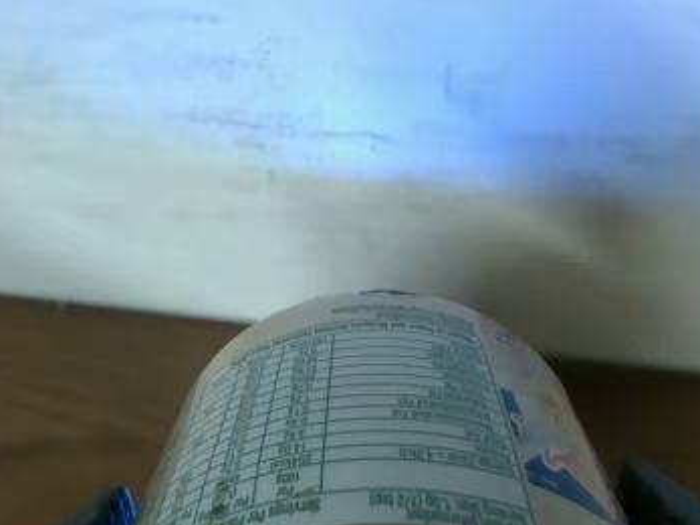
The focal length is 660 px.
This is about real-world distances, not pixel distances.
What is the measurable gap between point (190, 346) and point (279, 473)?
0.888ft

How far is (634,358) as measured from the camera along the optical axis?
0.933 feet

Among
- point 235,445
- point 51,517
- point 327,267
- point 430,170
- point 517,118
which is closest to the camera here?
point 235,445

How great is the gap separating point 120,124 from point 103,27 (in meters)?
0.039

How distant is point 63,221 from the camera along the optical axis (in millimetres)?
271

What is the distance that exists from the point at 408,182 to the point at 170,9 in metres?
0.085

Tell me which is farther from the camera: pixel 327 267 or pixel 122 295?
pixel 122 295

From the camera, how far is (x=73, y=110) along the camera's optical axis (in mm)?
210

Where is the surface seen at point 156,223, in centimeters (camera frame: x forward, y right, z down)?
(25.9, -7.6, -1.5)

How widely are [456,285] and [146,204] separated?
12.3 cm

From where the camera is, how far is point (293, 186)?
0.730ft

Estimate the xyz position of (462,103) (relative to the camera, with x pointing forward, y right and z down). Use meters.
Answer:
(0.177, 0.030, -0.042)

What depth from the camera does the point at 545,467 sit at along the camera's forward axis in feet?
0.229

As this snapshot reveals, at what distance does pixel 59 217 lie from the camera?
0.269m

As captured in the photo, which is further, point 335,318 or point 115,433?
point 115,433

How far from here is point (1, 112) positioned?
21.8 cm

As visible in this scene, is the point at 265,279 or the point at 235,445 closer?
the point at 235,445

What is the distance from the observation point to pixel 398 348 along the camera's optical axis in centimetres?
8.3

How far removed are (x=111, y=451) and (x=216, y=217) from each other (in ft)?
0.434

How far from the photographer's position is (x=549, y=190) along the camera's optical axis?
20.0 centimetres

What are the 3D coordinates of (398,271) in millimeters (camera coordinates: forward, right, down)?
(256, 19, 4)

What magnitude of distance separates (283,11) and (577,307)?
16.1 cm

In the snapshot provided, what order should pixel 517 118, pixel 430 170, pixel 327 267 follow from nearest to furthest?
pixel 517 118, pixel 430 170, pixel 327 267
